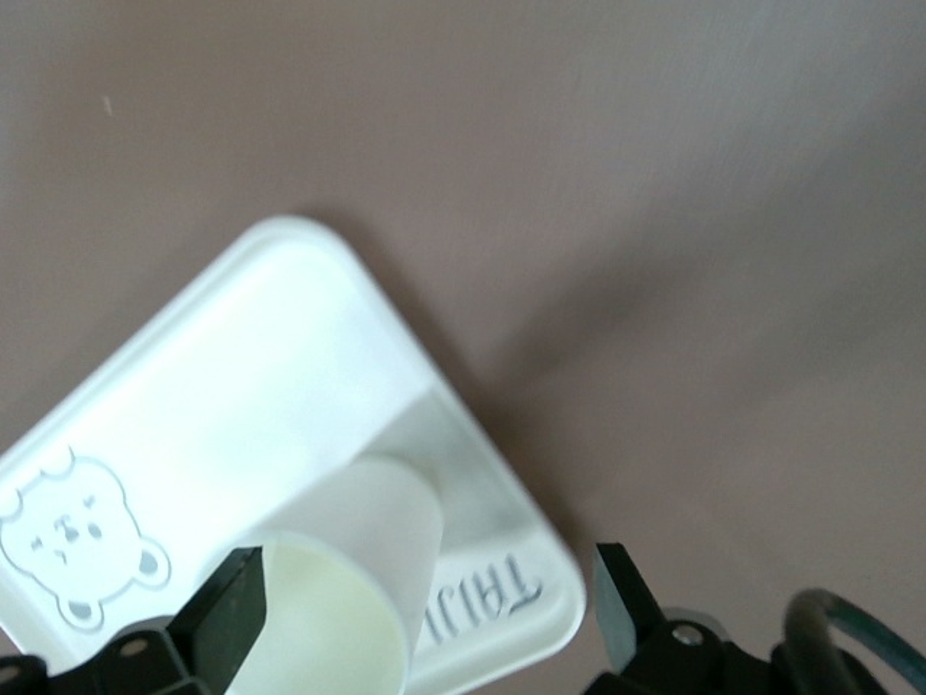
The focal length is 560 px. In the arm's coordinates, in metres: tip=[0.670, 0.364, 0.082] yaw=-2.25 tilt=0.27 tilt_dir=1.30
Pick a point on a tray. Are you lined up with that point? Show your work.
Tray: pixel (262, 364)
Going straight down, the gripper lands at: (483, 453)
Offset right in the picture ≈ -0.100 m
Offset up in the picture ≈ 0.033 m
Picture right, in the arm's axes = (cos(yaw), sin(yaw)) = (cos(-2.25), sin(-2.25)) = (-0.628, -0.778)
Picture up, in the arm's axes = (-sin(yaw), cos(yaw)) = (0.778, -0.628)
Move = offset right × picture right + offset up × picture up = -0.100 × (-0.628, -0.778) + 0.033 × (0.778, -0.628) = (0.088, 0.057) m
Target = tip + move = (0.670, 0.364) + (0.088, 0.057) = (0.758, 0.421) m
Length of the move = √(0.088² + 0.057²) = 0.105 m
Lined up (within 0.02 m)? 0.105 ≥ 0.02, so no
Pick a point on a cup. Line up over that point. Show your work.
Cup: pixel (349, 572)
Going straight down, the gripper lands at: (483, 453)
Offset right in the picture ≈ -0.027 m
Offset up in the picture ≈ -0.013 m
Picture right, in the arm's axes = (cos(yaw), sin(yaw)) = (cos(-2.25), sin(-2.25)) = (-0.628, -0.778)
Picture up, in the arm's axes = (-sin(yaw), cos(yaw)) = (0.778, -0.628)
Move = offset right × picture right + offset up × picture up = -0.027 × (-0.628, -0.778) + (-0.013) × (0.778, -0.628) = (0.007, 0.029) m
Target = tip + move = (0.670, 0.364) + (0.007, 0.029) = (0.677, 0.393) m
Length of the move = √(0.007² + 0.029²) = 0.030 m
Lined up before the move (within 0.02 m)? 0.030 ≥ 0.02, so no
